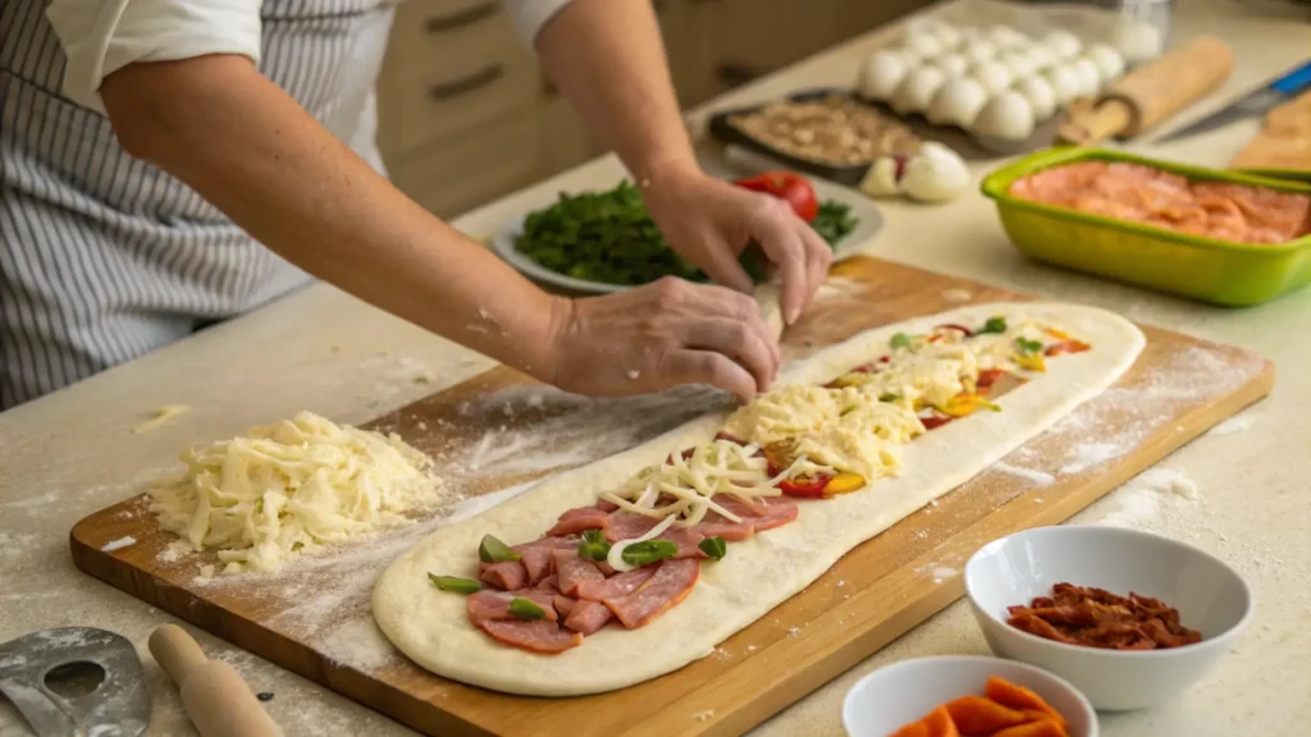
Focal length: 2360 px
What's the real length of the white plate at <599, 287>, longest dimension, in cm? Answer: 26.7
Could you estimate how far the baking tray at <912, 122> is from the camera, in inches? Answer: 74.9
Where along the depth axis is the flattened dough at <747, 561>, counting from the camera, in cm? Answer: 125.0
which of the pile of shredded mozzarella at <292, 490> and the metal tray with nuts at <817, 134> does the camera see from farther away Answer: metal tray with nuts
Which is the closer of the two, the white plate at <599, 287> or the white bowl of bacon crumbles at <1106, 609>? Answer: white bowl of bacon crumbles
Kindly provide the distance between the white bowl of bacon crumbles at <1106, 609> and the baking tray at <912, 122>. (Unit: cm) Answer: 81.3
